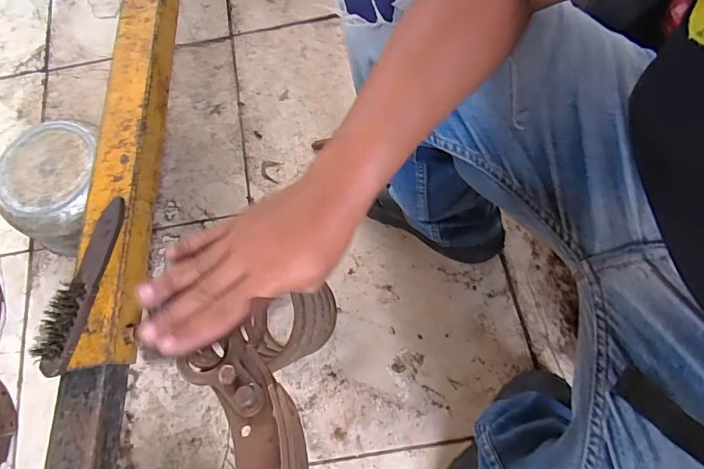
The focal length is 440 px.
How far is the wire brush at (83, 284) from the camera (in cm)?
56.7
